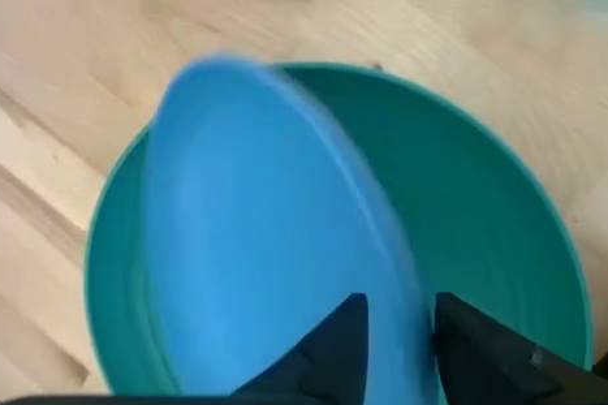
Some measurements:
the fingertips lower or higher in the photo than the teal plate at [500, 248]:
Lower.
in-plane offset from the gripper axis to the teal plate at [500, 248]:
Right 5.7 centimetres / down 2.1 centimetres.
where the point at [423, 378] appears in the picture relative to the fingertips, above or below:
Below.
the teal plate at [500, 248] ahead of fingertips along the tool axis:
9.3 centimetres.
